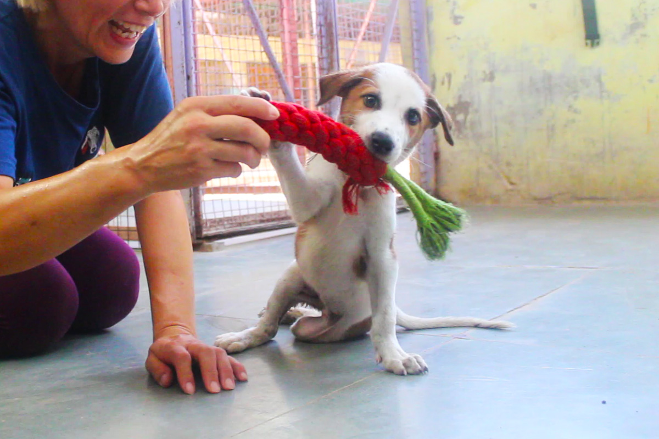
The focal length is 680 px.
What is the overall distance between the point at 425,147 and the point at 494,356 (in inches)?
179

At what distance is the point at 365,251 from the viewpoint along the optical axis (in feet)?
6.20

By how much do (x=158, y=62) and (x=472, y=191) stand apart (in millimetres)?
4509

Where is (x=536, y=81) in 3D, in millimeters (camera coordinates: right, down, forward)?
(1704, -1138, 5594)

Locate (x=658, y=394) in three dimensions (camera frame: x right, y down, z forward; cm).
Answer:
(69, 37, 143)

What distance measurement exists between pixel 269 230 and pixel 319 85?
9.12 ft

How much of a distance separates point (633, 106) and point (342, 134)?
429 centimetres

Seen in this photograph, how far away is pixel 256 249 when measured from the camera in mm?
4086

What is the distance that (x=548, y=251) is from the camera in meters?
3.45

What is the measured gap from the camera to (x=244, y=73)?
445 cm

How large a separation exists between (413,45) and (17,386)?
16.9ft

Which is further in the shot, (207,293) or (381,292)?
(207,293)

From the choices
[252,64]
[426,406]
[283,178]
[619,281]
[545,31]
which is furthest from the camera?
[545,31]

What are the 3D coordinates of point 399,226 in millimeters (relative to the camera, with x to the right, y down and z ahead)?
(499, 49, 4840)

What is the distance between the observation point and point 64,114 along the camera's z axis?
174 cm

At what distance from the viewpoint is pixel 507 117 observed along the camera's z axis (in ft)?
19.0

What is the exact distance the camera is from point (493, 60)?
5828 mm

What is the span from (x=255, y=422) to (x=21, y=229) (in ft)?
1.88

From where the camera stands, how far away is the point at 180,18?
402cm

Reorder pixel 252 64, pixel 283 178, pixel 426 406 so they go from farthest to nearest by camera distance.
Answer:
1. pixel 252 64
2. pixel 283 178
3. pixel 426 406

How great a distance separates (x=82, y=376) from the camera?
5.57 feet

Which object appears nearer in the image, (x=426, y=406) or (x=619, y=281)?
(x=426, y=406)

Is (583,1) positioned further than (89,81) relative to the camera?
Yes
